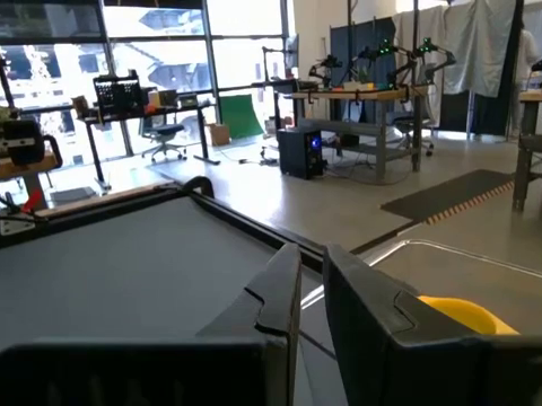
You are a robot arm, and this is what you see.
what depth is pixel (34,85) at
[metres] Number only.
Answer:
3.96
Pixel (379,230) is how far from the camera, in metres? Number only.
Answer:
2.29
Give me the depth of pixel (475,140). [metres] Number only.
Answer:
4.30
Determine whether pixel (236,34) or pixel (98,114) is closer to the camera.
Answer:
pixel (98,114)
